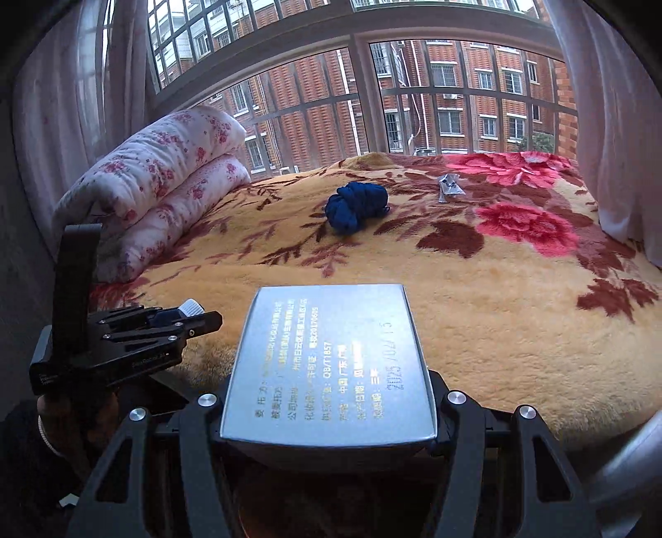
### How far from the camera would you say the silver-grey cardboard box at column 328, row 360 is, in meters? Round it. Use a full sentence.
From the lens, the silver-grey cardboard box at column 328, row 360 is about 0.08 metres away.

### Give me the depth of the bunched dark blue cloth at column 355, row 206. Answer in meters. Round it. Use a full sentence.
The distance from the camera to the bunched dark blue cloth at column 355, row 206 is 0.39 metres.

### Estimate the distance between the camera and the rolled floral quilt at column 165, row 182. Answer in meters. Round it. Use a full sentence.
The rolled floral quilt at column 165, row 182 appears at a camera distance of 0.46 metres.

### Could you estimate how far the small silver wrapper at column 448, row 187 is from the camera, in meters? Round it. Use a full sentence.
The camera sees the small silver wrapper at column 448, row 187 at a depth of 0.43 metres.

### The silver-grey cardboard box at column 328, row 360 from the bunched dark blue cloth at column 355, row 206, distance, in meters? Round it. Use a full sentence.
As the crow flies, the silver-grey cardboard box at column 328, row 360 to the bunched dark blue cloth at column 355, row 206 is 0.34 metres.

### how far away is pixel column 272, row 191 from the camera in this shot
Answer in meters. Round it. Use a full sentence.
From the lens, pixel column 272, row 191 is about 0.64 metres away.

### Pixel column 320, row 433 vs pixel column 192, row 269, which is nearer the lens? Use a full sentence.
Between pixel column 320, row 433 and pixel column 192, row 269, the one closer to the camera is pixel column 320, row 433.

